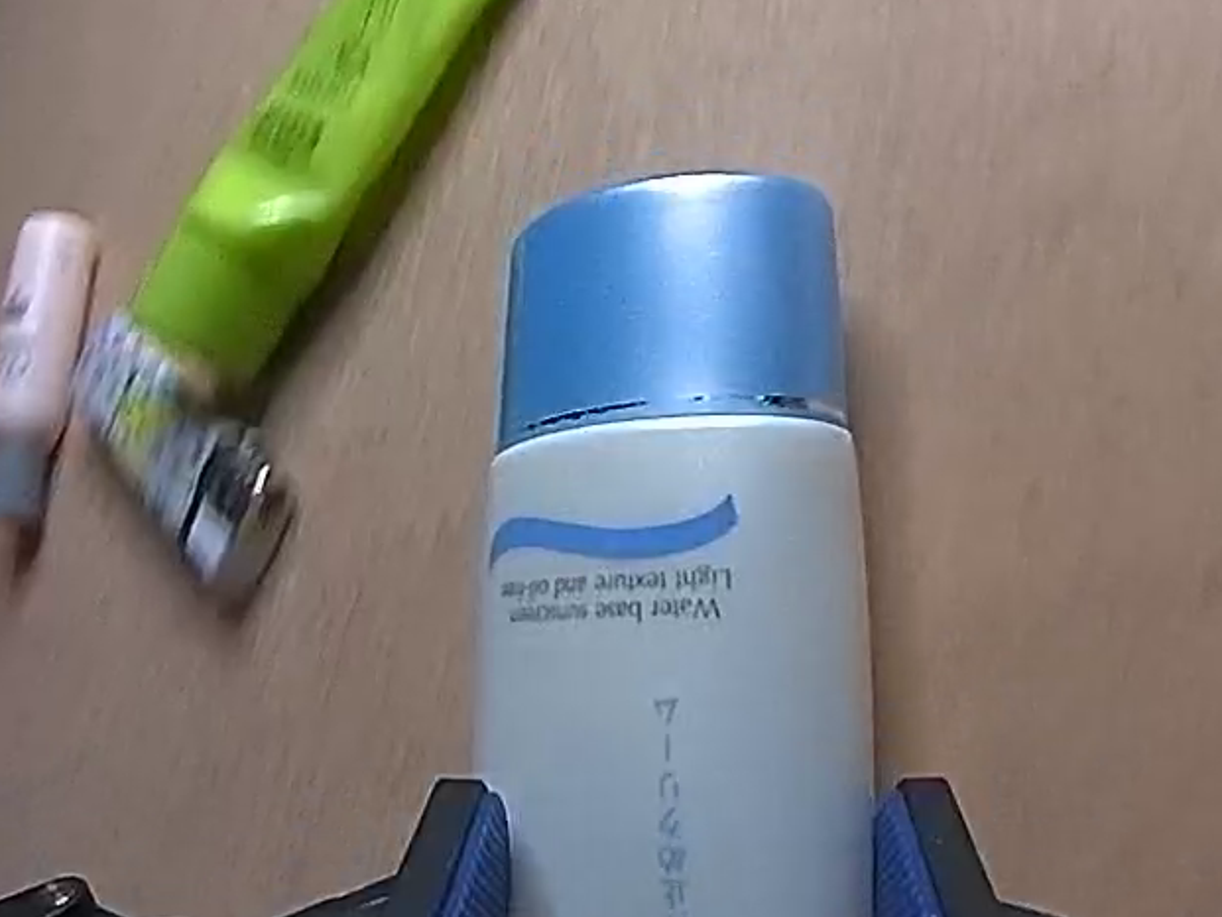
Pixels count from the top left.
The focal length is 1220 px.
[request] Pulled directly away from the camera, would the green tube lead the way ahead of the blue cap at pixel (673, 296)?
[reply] yes
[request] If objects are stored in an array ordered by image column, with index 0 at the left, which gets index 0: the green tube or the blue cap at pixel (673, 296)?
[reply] the green tube
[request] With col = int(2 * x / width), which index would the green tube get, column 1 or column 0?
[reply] column 0
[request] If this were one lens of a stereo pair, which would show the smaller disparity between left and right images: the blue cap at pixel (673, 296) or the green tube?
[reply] the green tube
